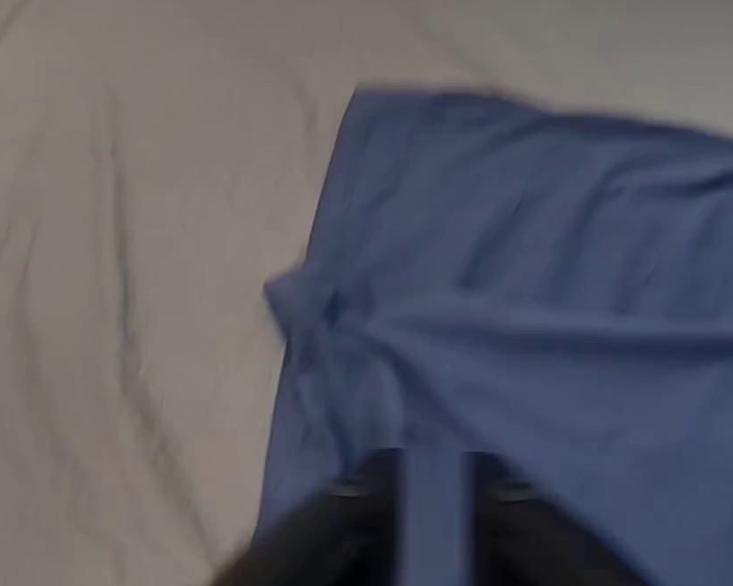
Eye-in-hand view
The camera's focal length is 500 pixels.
Question: what depth is point <370, 290> at
In m, please. Use a full sentence.
Answer: From the viewpoint of this photo, point <370, 290> is 0.269 meters away.

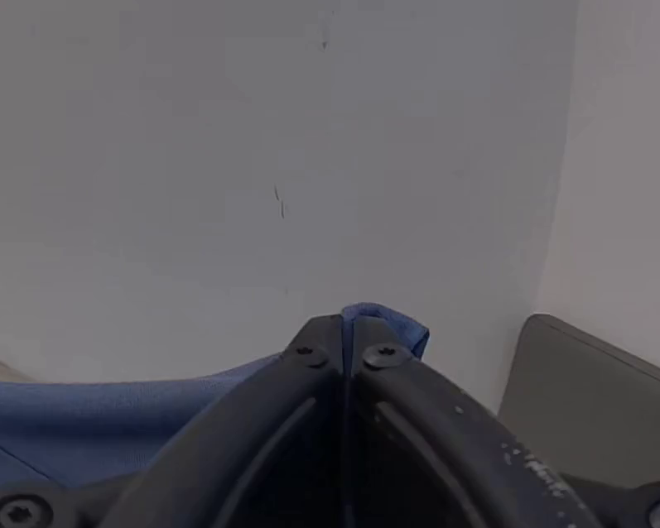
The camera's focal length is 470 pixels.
Question: what depth is point <652, 305> at
In m, please. Use a full sentence.
Answer: From the viewpoint of this photo, point <652, 305> is 0.730 meters away.

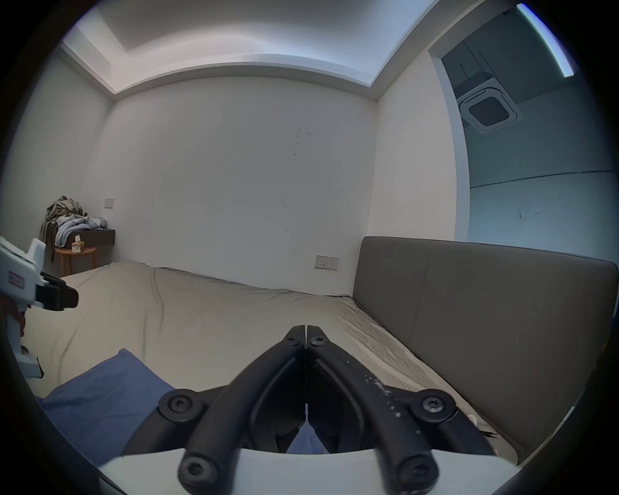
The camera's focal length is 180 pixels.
Question: what depth is point <394, 322> at
In m, please. Use a full sentence.
Answer: From the viewpoint of this photo, point <394, 322> is 0.792 meters away.

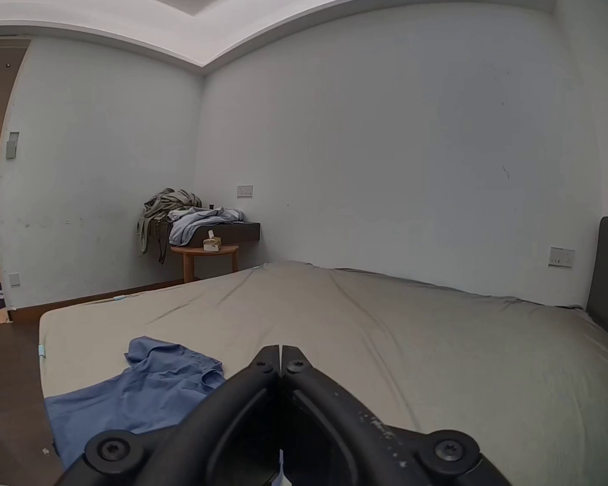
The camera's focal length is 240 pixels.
Question: what depth is point <344, 197> at
In m, please. Use a full sentence.
Answer: From the viewpoint of this photo, point <344, 197> is 1.466 meters away.

